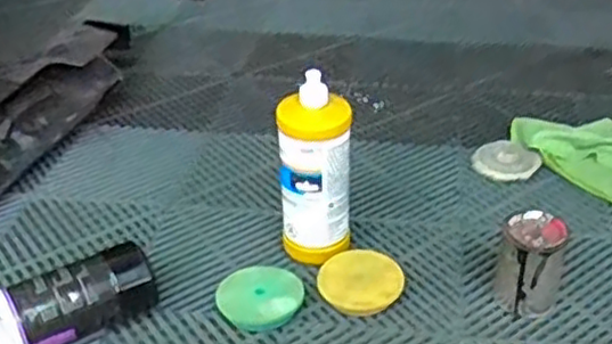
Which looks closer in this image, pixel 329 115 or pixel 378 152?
pixel 329 115

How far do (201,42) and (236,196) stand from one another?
503 millimetres

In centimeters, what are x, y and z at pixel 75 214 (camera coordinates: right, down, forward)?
(-30.2, 5.7, 102.3)

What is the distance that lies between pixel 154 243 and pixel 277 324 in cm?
21.8

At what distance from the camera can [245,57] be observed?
4.664ft

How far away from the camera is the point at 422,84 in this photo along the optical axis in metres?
1.320

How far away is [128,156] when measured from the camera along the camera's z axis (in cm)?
113.7

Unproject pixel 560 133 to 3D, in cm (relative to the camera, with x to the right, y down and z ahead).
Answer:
(36.9, -5.6, 108.7)

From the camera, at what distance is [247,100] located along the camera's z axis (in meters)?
1.280

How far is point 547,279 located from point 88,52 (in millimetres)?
757

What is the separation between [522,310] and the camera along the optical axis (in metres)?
0.848

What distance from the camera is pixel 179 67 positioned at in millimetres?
1362

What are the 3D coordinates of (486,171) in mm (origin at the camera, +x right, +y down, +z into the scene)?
(256, -1, 1070)

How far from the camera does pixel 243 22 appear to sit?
1.602 m

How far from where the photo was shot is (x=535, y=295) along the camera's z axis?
2.828 feet

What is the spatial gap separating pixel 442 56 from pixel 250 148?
0.468 metres

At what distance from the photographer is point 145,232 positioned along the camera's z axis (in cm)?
98.8

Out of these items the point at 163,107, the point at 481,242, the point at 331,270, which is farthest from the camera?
the point at 163,107

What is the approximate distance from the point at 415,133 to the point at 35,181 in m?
0.554

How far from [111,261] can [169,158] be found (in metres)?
0.332

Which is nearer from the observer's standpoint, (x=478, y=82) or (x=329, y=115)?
(x=329, y=115)

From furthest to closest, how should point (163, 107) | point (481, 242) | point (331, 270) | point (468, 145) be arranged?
point (163, 107) > point (468, 145) > point (481, 242) > point (331, 270)

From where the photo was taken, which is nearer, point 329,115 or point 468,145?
point 329,115
